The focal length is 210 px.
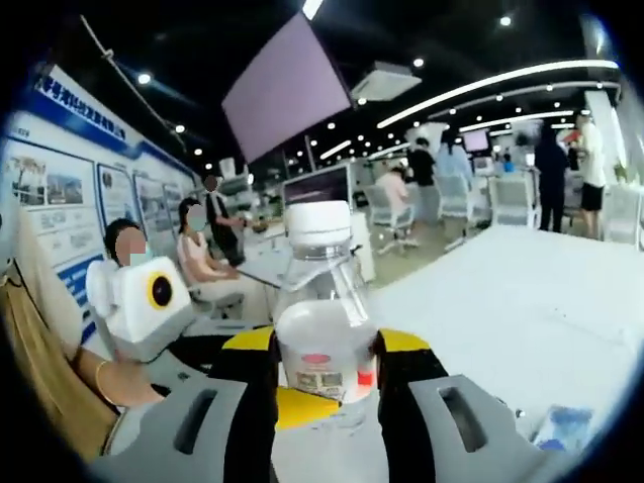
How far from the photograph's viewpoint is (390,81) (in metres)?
2.29

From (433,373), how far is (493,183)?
2461mm

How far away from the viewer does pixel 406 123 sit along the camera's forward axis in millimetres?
4216

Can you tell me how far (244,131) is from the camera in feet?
2.46

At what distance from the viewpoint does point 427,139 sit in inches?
109.38

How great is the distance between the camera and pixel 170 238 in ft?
8.28

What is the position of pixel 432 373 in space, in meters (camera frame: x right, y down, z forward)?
(0.041, 0.050, 0.062)

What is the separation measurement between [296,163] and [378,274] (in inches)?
122.55

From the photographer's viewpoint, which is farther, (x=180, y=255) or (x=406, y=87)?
(x=406, y=87)

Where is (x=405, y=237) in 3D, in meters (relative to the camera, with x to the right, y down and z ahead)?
(1.110, -0.045, 2.692)

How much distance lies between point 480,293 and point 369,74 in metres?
2.91

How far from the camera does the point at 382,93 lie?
2.67 meters

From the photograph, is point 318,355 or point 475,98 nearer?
point 318,355

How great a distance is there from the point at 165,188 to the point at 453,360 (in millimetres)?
3630

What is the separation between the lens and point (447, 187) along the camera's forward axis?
2.06 metres

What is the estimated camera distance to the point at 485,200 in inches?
80.61

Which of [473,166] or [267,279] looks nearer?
[267,279]

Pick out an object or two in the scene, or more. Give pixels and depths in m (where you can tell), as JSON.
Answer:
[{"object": "blue packet", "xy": [559, 427]}, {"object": "table", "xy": [502, 291], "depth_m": 0.391}]
